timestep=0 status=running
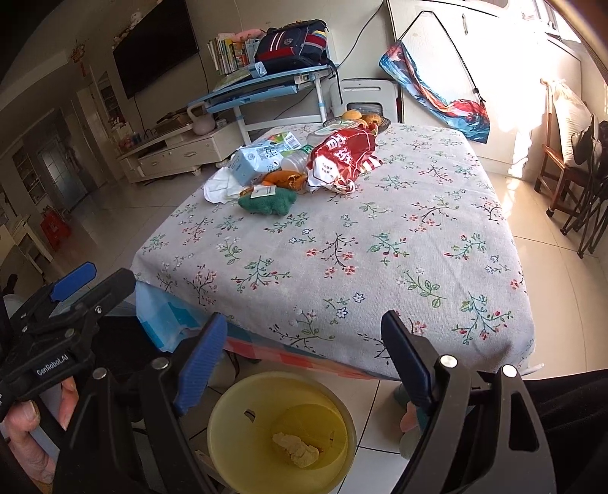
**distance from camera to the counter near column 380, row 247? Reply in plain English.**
Estimated at 21.4 centimetres.

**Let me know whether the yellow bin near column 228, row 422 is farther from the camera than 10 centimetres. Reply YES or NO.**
YES.

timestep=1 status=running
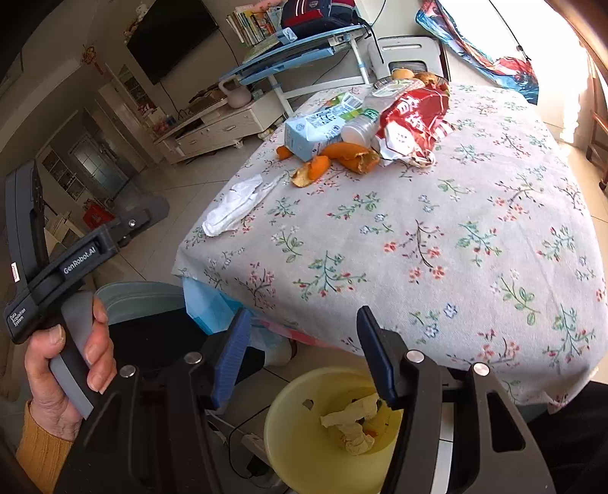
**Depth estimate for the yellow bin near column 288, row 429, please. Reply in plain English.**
Depth: 31.4 centimetres.

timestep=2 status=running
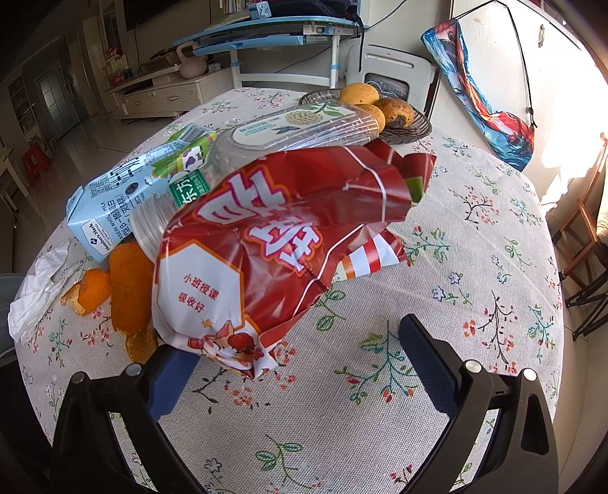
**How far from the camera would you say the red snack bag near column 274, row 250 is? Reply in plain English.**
Roughly 8.2 centimetres from the viewpoint.

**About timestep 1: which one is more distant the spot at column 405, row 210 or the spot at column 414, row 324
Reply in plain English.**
The spot at column 405, row 210, by depth.

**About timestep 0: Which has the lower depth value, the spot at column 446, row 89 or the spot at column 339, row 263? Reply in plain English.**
The spot at column 339, row 263 is closer.

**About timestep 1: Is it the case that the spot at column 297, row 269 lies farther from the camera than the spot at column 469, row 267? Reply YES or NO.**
YES.

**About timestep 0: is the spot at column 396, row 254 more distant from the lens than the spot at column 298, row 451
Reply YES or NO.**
NO.

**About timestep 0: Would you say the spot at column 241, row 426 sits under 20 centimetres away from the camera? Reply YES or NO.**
NO.

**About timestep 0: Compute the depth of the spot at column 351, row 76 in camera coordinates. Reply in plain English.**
I'd estimate 109.0 centimetres.

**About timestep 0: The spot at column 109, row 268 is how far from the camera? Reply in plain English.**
It's about 112.7 centimetres away.

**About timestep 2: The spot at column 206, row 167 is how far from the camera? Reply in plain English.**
10.6 centimetres, roughly.

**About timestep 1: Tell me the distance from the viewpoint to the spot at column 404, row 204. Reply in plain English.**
Roughly 19.6 centimetres.

